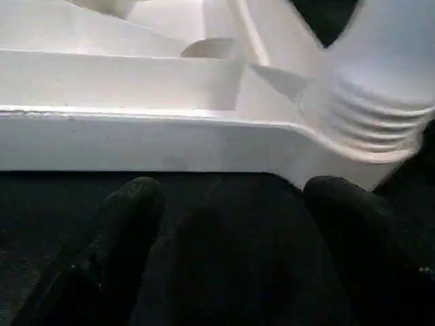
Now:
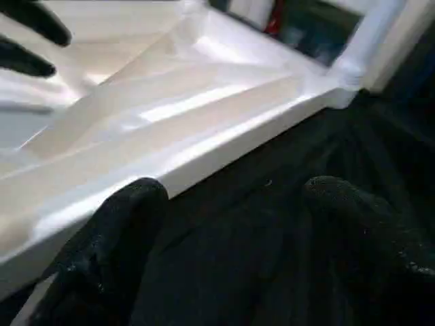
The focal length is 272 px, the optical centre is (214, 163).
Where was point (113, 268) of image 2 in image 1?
on the gripper
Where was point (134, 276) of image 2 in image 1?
on the gripper
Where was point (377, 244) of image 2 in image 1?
on the gripper
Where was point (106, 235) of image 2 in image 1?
on the gripper
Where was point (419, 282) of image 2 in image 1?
on the gripper
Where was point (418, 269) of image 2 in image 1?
on the gripper
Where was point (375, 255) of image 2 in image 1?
on the gripper
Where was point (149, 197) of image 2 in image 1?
on the gripper
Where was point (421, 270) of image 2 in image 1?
on the gripper
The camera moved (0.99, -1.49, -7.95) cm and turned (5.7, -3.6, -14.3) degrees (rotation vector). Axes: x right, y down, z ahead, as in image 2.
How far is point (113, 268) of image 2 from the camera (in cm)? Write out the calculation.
Match in image 1: it moves with the camera, so can't triangulate
Estimated depth ≈ 6.6 cm
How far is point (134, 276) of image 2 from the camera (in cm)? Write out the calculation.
Match in image 1: it moves with the camera, so can't triangulate
Estimated depth ≈ 7.6 cm
